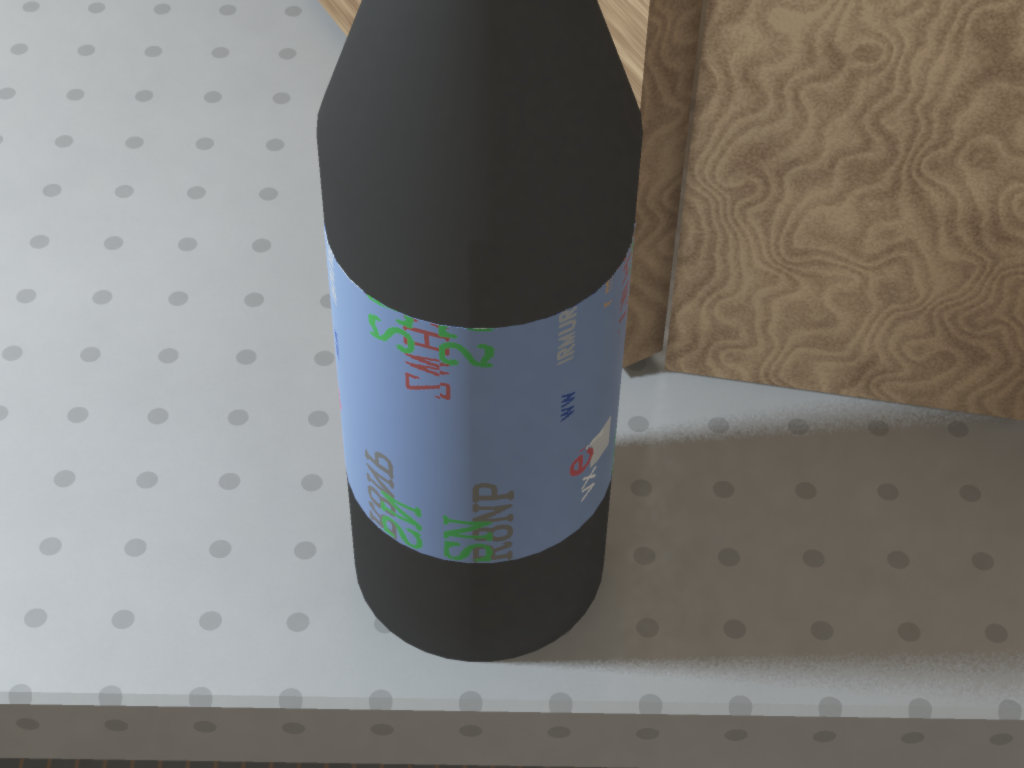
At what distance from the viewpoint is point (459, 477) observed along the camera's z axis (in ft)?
1.226

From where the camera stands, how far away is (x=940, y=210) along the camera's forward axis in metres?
0.426

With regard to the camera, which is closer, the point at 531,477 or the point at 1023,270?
the point at 531,477

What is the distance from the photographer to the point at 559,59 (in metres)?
0.310

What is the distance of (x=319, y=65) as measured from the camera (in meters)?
0.562

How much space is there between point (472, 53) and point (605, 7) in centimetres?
11.0

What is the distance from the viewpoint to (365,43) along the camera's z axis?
317 mm

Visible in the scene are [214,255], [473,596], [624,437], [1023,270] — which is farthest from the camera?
[214,255]

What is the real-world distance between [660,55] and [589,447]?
0.289 ft

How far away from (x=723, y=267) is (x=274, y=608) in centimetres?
13.6

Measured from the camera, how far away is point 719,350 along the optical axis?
0.475m

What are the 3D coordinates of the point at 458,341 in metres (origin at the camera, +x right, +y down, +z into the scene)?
(-0.010, -0.008, 0.342)

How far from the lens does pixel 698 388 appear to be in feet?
1.579

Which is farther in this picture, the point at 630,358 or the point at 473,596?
the point at 630,358

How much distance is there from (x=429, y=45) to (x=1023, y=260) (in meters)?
0.186

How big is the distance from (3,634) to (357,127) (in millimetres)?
175

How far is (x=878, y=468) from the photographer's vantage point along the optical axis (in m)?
0.465

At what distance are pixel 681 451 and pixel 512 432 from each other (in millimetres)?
113

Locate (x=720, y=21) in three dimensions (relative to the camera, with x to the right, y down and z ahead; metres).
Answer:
(0.045, -0.077, 0.396)

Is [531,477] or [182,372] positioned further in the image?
[182,372]

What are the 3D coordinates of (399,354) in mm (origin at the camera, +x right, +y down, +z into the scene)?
(-21, -6, 351)

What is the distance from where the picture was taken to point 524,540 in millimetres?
393

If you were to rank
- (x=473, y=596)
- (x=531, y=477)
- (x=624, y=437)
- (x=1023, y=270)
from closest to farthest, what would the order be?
(x=531, y=477) → (x=473, y=596) → (x=1023, y=270) → (x=624, y=437)
